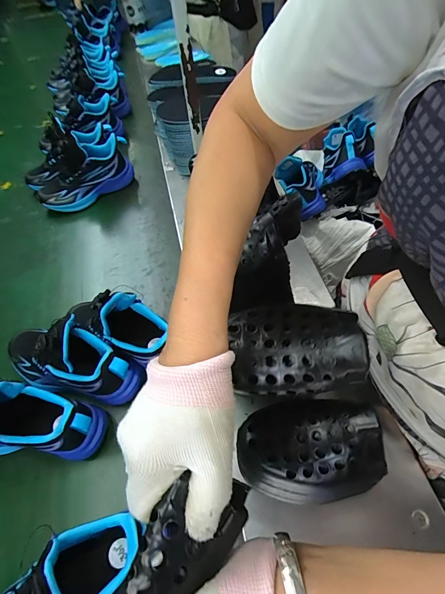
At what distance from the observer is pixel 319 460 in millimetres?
329

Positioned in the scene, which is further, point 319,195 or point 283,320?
point 319,195

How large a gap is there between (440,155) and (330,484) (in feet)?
1.024

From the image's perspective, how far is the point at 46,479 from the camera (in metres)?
0.470

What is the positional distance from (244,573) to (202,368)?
126mm

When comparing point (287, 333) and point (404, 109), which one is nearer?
point (404, 109)

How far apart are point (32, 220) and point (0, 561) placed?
26.99 inches

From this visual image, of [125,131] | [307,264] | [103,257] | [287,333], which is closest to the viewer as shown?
[287,333]

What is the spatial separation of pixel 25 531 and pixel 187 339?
0.439 m

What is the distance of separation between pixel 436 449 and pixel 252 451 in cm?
18.6

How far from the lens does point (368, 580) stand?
0.193 metres

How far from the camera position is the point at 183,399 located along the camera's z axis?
19.4cm

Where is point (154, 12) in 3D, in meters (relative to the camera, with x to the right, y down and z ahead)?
(-0.337, -1.406, 1.609)

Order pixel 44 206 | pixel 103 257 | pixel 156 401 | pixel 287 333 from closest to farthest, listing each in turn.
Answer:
pixel 156 401 → pixel 287 333 → pixel 103 257 → pixel 44 206

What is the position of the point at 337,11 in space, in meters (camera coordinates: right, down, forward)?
(0.065, -0.162, 0.185)

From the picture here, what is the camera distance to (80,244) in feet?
2.397

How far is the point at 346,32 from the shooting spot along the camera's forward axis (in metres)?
0.188

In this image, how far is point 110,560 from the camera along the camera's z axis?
36.7 centimetres

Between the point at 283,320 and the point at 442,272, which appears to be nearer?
the point at 442,272

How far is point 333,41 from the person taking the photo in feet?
0.637

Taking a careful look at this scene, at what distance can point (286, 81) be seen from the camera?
0.733ft

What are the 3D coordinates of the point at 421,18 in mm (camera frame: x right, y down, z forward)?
(106, -148, 173)

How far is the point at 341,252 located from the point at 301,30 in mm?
715
